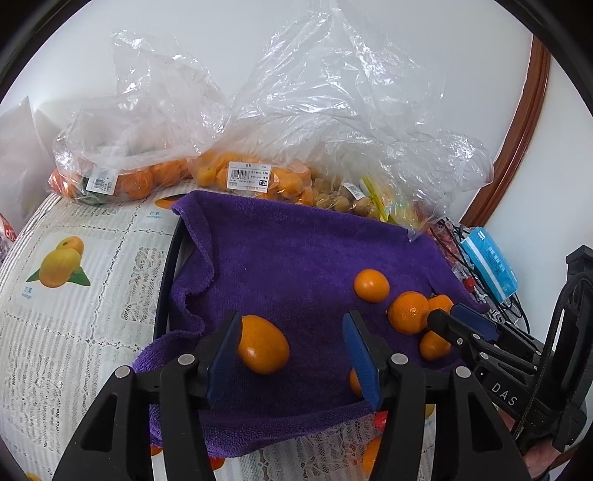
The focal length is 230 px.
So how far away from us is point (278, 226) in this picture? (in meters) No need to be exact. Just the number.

0.24

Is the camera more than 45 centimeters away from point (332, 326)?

nope

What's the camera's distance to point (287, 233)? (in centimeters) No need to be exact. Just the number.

25

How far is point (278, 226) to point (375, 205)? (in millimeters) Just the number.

174

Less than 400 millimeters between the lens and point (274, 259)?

yep

